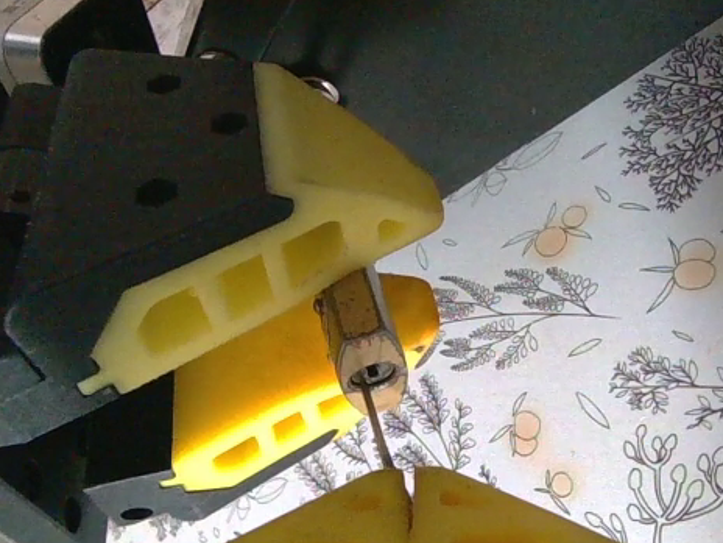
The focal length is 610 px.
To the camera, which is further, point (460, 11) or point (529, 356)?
point (529, 356)

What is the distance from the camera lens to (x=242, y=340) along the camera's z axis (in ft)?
0.412

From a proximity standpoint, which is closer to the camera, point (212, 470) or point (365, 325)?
point (365, 325)

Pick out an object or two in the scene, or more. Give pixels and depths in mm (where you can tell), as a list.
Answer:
- key (384,443)
- padlock (363,345): 98 mm

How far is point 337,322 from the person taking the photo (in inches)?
3.98

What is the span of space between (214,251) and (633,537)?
0.134m

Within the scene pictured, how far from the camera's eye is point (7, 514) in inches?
4.06

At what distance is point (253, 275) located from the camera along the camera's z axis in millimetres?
95

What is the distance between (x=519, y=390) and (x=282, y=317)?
9.6cm

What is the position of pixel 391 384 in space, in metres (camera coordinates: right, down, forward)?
(0.006, 0.020, 0.110)

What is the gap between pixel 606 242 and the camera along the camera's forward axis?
0.185 m

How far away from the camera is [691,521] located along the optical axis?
0.145 m

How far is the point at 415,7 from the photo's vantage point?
136 millimetres

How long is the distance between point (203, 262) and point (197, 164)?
1.5 cm

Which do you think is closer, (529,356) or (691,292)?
(691,292)

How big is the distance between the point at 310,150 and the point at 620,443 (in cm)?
12.4

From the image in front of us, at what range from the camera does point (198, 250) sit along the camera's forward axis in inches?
3.29

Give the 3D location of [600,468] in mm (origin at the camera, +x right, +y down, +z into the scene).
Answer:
(66, 55, 165)
